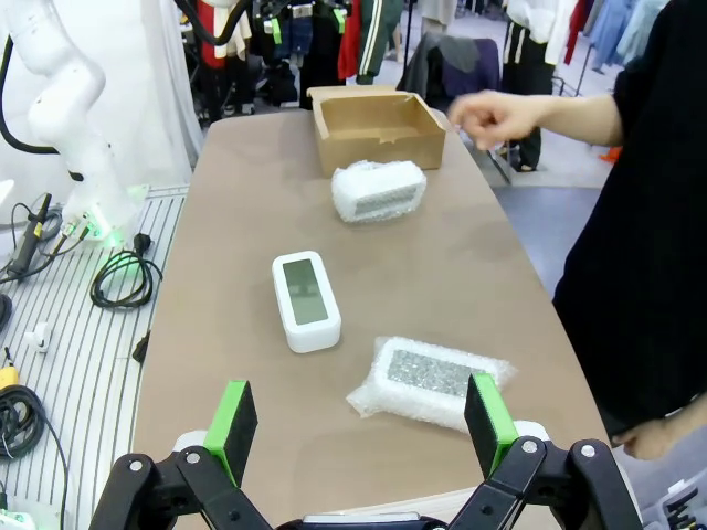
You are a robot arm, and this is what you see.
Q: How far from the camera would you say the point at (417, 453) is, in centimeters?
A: approx. 42.2 centimeters
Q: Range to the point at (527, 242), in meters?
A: approx. 1.988 meters
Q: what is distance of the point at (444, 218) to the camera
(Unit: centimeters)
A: approx. 69.1 centimeters
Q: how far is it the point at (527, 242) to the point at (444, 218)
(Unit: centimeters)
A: approx. 150.1 centimeters
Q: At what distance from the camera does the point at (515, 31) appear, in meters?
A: approx. 1.923 meters
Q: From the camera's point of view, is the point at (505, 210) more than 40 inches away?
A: yes
